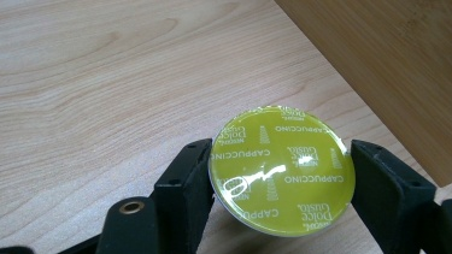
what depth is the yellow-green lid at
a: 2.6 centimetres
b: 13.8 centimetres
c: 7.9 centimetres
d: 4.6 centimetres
c

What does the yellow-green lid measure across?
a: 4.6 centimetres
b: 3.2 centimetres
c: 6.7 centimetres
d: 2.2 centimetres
a

